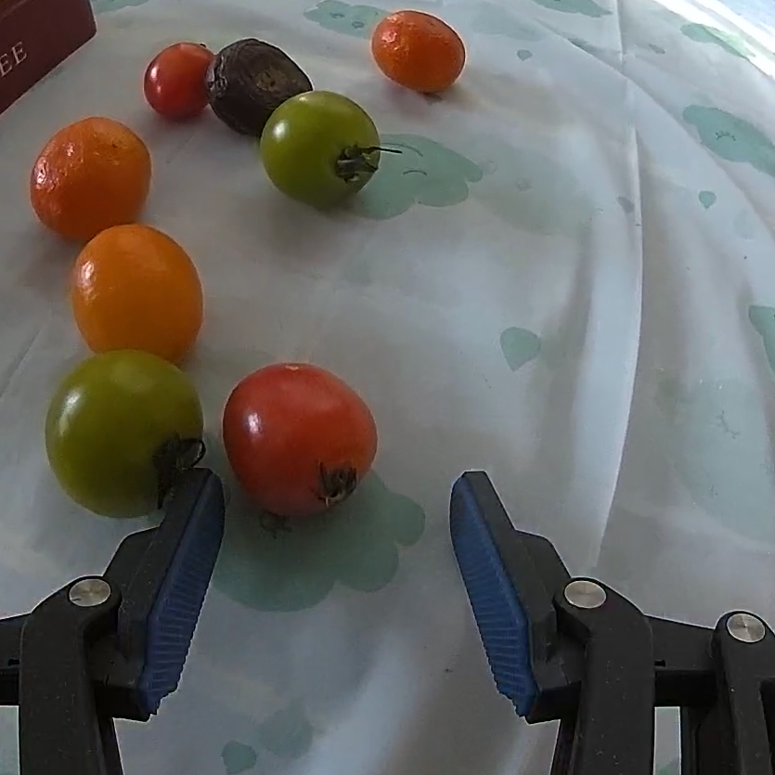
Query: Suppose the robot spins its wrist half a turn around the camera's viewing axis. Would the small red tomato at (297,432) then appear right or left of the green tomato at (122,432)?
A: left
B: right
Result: A: left
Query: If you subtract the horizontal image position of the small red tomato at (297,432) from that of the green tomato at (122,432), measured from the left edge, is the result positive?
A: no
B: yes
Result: A: no
